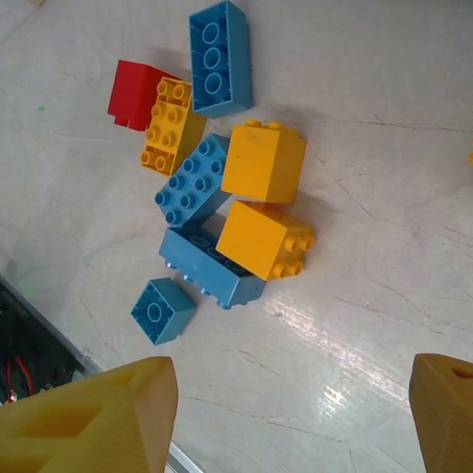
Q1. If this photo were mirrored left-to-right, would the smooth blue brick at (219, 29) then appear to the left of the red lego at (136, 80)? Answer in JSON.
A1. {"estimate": "yes"}

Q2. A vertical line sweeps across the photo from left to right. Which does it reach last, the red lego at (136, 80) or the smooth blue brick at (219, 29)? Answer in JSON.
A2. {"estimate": "the smooth blue brick"}

